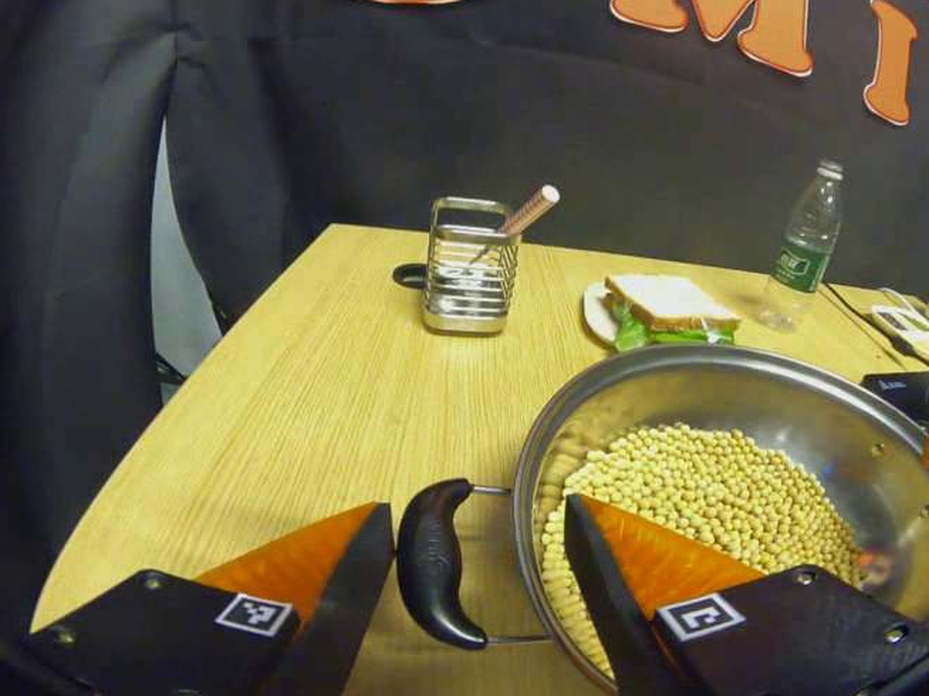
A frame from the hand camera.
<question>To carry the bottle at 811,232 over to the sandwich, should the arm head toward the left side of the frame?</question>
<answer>Yes</answer>
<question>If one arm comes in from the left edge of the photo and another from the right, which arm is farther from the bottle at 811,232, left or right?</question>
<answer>Left</answer>
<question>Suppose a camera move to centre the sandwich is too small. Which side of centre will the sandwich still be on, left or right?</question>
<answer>Right</answer>
